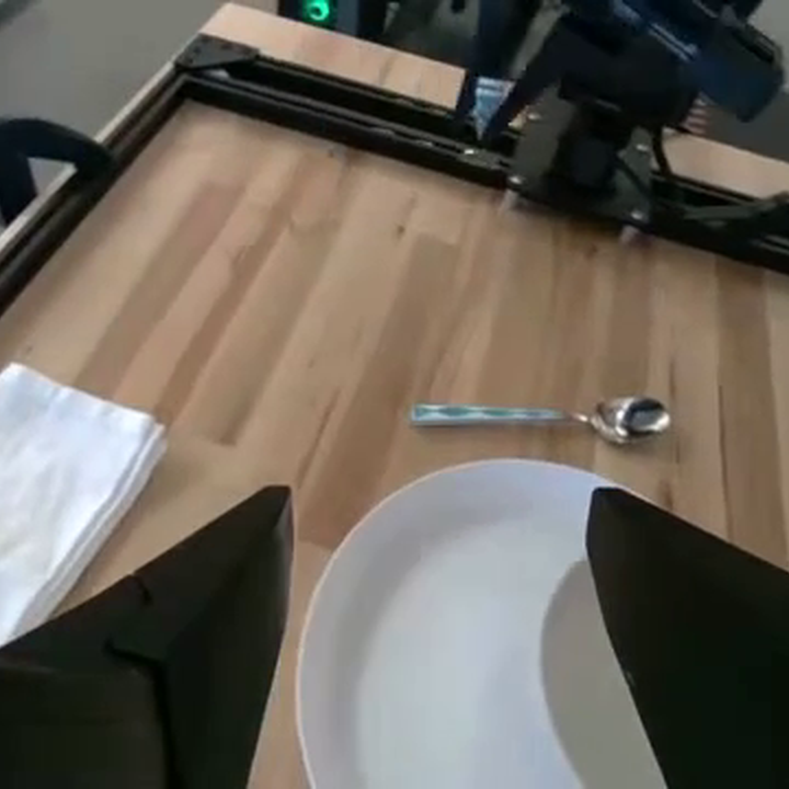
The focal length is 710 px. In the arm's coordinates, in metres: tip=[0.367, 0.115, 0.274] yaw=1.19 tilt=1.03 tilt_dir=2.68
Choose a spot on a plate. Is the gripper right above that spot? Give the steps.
Plate: at (461, 678)
Spot straight below the gripper: below the image
Error right in the image ≈ 0.064 m
Error up in the image ≈ 0.069 m
Image right, in the arm's axes = (cos(yaw), sin(yaw)) = (cos(1.19), sin(1.19)) = (0.372, 0.928)
Image up, in the arm's axes = (-sin(yaw), cos(yaw)) = (-0.928, 0.372)
Move = error right * image right + error up * image up = 0.064 * (0.372, 0.928) + 0.069 * (-0.928, 0.372) = (-0.040, 0.085) m
Target = tip + move = (0.367, 0.115) + (-0.040, 0.085) = (0.327, 0.200) m
Distance to move = sqrt((-0.040)^2 + 0.085^2) = 0.094 m
Lined up (within 0.02 m)? 0.094 >= 0.02, so no
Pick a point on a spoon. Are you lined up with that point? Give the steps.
Spoon: at (627, 419)
Spot straight below the gripper: below the image
Error right in the image ≈ 0.187 m
Error up in the image ≈ 0.242 m
Image right, in the arm's axes = (cos(yaw), sin(yaw)) = (cos(1.19), sin(1.19)) = (0.372, 0.928)
Image up, in the arm's axes = (-sin(yaw), cos(yaw)) = (-0.928, 0.372)
Move = error right * image right + error up * image up = 0.187 * (0.372, 0.928) + 0.242 * (-0.928, 0.372) = (-0.155, 0.264) m
Target = tip + move = (0.367, 0.115) + (-0.155, 0.264) = (0.212, 0.379) m
Distance to move = sqrt((-0.155)^2 + 0.264^2) = 0.306 m
Lined up (within 0.02 m)? 0.306 >= 0.02, so no
